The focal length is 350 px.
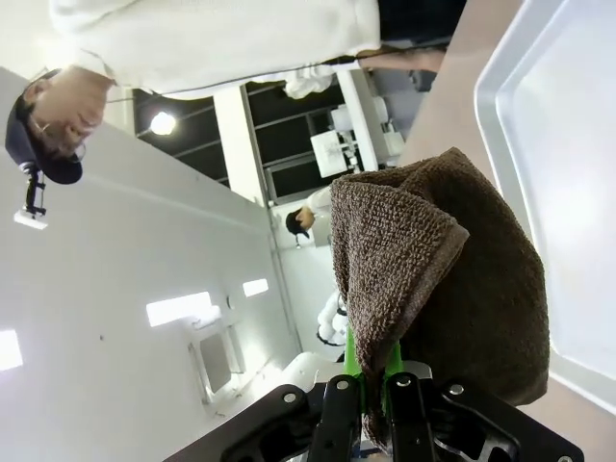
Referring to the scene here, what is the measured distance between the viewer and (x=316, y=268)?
577.8 centimetres

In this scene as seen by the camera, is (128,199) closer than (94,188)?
No

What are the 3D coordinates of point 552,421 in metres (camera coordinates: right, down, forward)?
(0.335, 0.241, 0.340)

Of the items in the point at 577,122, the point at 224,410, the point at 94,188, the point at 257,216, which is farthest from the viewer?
the point at 257,216

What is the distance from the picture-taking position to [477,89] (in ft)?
1.163

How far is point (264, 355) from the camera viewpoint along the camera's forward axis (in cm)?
432.8

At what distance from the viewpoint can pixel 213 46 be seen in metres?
0.505

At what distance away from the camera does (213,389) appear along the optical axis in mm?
2961

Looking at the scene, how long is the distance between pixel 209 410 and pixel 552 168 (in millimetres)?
3133

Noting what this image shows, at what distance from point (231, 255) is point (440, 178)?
13.821 ft

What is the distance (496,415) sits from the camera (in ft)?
0.248

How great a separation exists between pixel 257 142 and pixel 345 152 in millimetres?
1714

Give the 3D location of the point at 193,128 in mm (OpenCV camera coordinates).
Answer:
(-1998, -2074, 6012)

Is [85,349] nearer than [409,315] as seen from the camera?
No

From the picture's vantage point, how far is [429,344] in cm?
12.9

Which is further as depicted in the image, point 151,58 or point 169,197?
point 169,197

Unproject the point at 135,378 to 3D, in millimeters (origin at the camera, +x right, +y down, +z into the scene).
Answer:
(-1135, 927, 2072)

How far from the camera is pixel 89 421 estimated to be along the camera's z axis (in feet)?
5.087

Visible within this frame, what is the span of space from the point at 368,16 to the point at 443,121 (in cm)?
23.1

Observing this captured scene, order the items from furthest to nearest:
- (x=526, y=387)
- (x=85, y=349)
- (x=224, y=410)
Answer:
(x=224, y=410) > (x=85, y=349) > (x=526, y=387)

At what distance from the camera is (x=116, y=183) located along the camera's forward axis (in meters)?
2.442

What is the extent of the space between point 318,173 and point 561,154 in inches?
229.94

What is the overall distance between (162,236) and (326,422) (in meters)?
3.091
